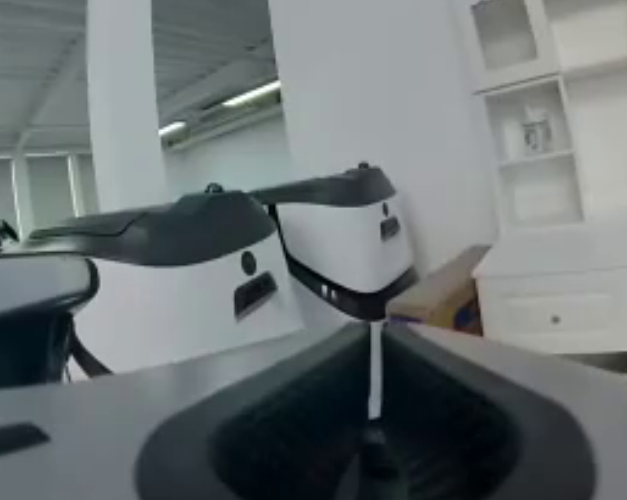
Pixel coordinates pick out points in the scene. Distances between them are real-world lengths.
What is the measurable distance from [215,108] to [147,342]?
15.474 feet

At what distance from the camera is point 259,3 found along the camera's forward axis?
252.8 cm

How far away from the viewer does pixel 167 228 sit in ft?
2.341

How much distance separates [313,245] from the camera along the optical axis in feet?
4.008

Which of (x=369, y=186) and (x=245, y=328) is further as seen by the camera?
(x=369, y=186)

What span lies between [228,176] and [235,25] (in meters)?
2.865

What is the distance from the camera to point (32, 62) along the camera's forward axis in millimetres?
2782

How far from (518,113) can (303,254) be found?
0.924 meters

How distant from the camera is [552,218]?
1184mm

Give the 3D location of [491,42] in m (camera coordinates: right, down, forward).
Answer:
(0.594, -0.674, 0.998)

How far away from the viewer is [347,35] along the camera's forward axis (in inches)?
61.83

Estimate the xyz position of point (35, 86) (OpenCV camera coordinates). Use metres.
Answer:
(-3.074, -1.526, 3.312)

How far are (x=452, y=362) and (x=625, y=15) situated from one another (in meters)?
1.527

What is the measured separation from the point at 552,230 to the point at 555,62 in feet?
1.810

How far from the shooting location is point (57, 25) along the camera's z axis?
7.376 feet

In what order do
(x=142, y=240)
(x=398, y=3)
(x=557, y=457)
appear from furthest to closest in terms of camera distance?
(x=398, y=3) > (x=142, y=240) > (x=557, y=457)

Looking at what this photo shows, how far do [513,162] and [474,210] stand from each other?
36.6 centimetres

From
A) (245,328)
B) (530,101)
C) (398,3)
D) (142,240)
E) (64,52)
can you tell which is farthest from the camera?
(64,52)

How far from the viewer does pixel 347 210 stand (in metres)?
1.194

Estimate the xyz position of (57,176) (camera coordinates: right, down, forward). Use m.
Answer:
(-4.133, -0.936, 5.405)

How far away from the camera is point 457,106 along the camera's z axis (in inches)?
52.87

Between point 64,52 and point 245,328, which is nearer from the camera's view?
point 245,328
